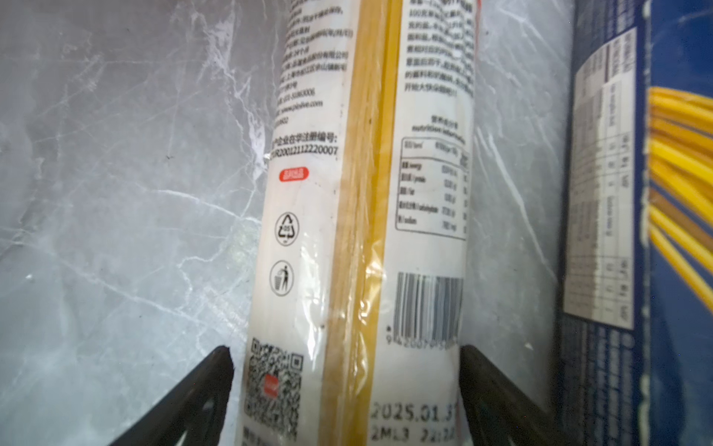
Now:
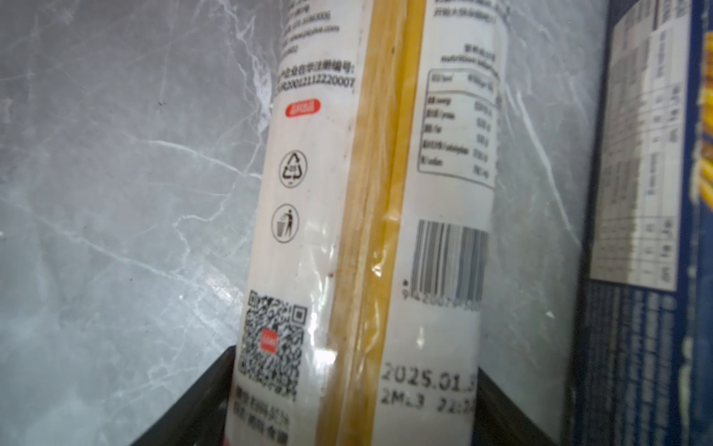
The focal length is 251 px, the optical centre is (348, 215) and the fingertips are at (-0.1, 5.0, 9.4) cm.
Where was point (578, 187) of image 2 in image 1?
[551, 222]
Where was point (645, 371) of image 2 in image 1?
[610, 407]
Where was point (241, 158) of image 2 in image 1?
[238, 204]
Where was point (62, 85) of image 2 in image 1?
[85, 144]
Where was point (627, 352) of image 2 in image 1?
[594, 388]
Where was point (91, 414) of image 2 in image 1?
[102, 442]
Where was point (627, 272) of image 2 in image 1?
[591, 309]
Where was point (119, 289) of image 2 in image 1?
[129, 325]
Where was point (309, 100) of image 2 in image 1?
[299, 168]
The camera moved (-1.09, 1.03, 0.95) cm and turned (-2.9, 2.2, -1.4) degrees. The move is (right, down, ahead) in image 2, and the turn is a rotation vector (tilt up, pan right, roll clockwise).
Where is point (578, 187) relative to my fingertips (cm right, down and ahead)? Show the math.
In image 1: (551, 222)
Lens distortion: small
Corrected for the turn = (551, 222) rotated by (2.9, -2.2, 1.4) degrees = (535, 214)
Disparity in x = 535 - 578 = -43 px
Pixels from centre = 535 - 348 = 187 px
Depth = (focal length × move right - pixels from centre × move ahead) / disparity = (251 × (-1.09) - 187 × 0.95) / (-43) = (-273.59 - 177.65) / (-43) = -451.24 / (-43) = 10.5 cm
Right of the camera = (x - centre x) × depth / focal length = (578 - 348) × 10.5 / 251 = 9.6 cm
Down from the camera = (y - centre y) × depth / focal length = (187 - 215) × 10.5 / 251 = -1.2 cm
Offset = (right, down, depth) - fingertips = (9.6, -1.2, 10.5) - (-0.1, 5.0, 9.4) = (9.7, -6.2, 1.1) cm
Between the fingers? no
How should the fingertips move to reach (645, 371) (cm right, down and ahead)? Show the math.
In image 1: (610, 407)
Lens distortion: small
Corrected for the turn = (610, 407) rotated by (2.9, -2.2, 1.4) degrees = (578, 387)
Disparity in x = 578 - 645 = -67 px
Pixels from centre = 578 - 348 = 230 px
Depth = (focal length × move right - pixels from centre × move ahead) / disparity = (251 × (-1.09) - 230 × 0.95) / (-67) = (-273.59 - 218.5) / (-67) = -492.09 / (-67) = 7.3 cm
Right of the camera ≈ 8.7 cm
Down from the camera ≈ 4.3 cm
Offset = (right, down, depth) - fingertips = (8.7, 4.3, 7.3) - (-0.1, 5.0, 9.4) = (8.8, -0.7, -2.1) cm
Between the fingers? no
